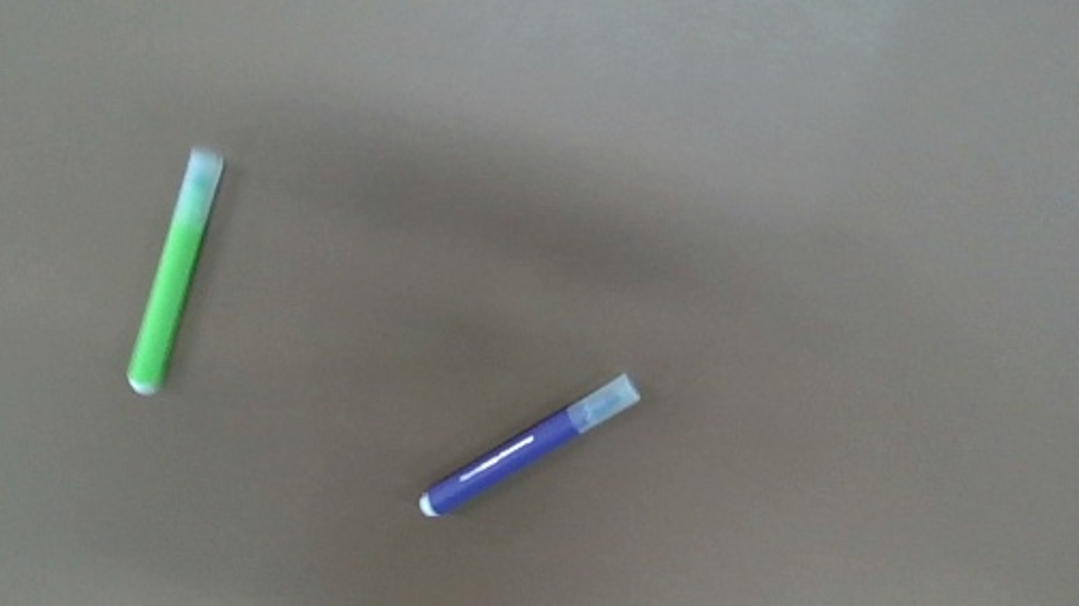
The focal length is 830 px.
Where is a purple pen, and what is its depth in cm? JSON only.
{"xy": [527, 448], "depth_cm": 42.2}
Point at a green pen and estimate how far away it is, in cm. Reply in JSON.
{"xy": [172, 275], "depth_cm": 41.5}
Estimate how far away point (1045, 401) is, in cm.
41.8
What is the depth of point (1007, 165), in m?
0.376
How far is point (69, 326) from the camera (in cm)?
45.1
